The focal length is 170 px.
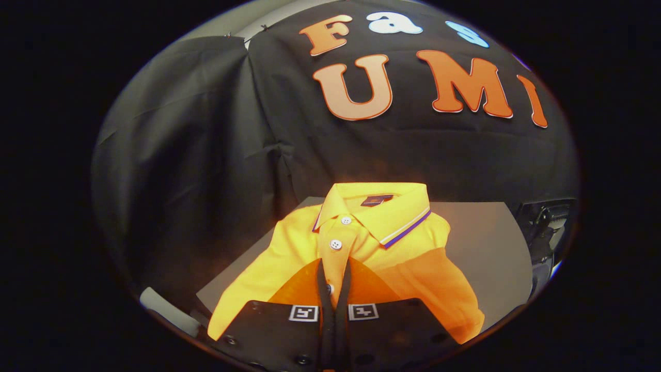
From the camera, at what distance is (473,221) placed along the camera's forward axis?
0.633 feet

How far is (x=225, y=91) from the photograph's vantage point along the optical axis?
48.0 centimetres

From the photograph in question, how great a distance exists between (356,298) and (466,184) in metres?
0.716

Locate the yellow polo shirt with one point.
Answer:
[361,243]

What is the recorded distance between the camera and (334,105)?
61.8 cm

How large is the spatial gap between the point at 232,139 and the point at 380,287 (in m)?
0.739

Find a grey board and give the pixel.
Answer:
(485, 243)

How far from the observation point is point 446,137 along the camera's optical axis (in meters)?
0.493

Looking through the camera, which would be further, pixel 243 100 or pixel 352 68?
pixel 243 100

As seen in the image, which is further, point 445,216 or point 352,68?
point 352,68

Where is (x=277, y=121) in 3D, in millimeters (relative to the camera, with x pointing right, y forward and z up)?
(-285, 726, 380)

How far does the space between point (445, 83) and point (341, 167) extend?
0.635 m

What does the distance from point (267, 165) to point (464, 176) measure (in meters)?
0.876

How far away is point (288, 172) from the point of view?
859 millimetres

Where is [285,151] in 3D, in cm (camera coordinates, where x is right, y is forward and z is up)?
(-25.2, 79.9, 21.5)

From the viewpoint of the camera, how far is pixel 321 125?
2.267 feet

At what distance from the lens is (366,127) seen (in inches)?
24.33

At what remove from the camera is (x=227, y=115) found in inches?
20.69
